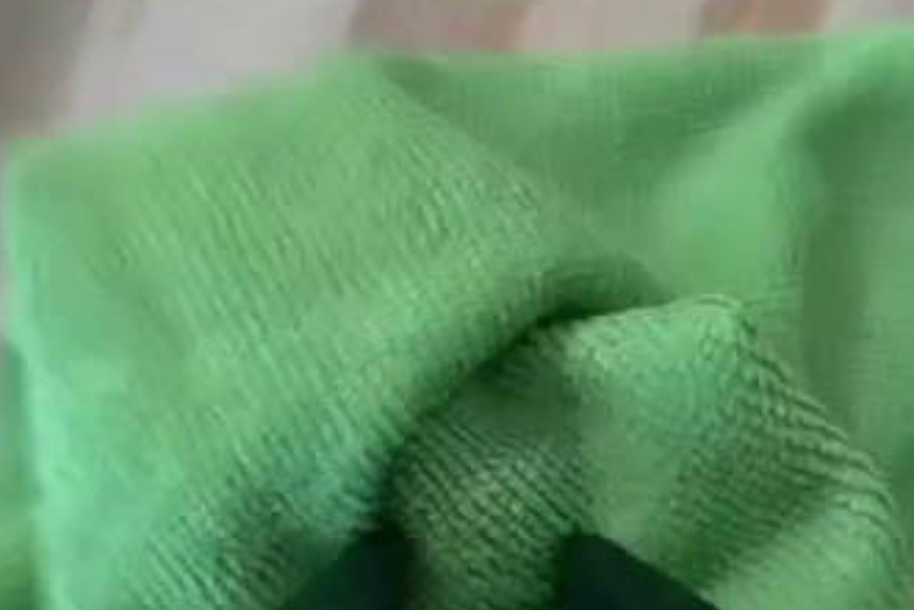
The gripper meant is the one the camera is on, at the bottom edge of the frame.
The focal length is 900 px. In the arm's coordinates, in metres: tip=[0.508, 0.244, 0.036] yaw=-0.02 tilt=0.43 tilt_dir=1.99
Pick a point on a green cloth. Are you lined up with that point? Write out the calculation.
Green cloth: at (511, 300)
Spot straight below the gripper: (493, 580)
Gap right in the picture ≈ 0.004 m
Gap up in the picture ≈ 0.031 m
Picture right, in the arm's axes = (cos(yaw), sin(yaw)) = (cos(-0.02), sin(-0.02)) = (1.000, -0.020)
Picture up, in the arm's axes = (-sin(yaw), cos(yaw)) = (0.020, 1.000)
Move = gap right × picture right + gap up × picture up = 0.004 × (1.000, -0.020) + 0.031 × (0.020, 1.000) = (0.005, 0.031) m
Target = tip + move = (0.508, 0.244) + (0.005, 0.031) = (0.513, 0.275) m
Distance to move = √(0.005² + 0.031²) = 0.031 m
Lined up (within 0.02 m)? 0.031 ≥ 0.02, so no
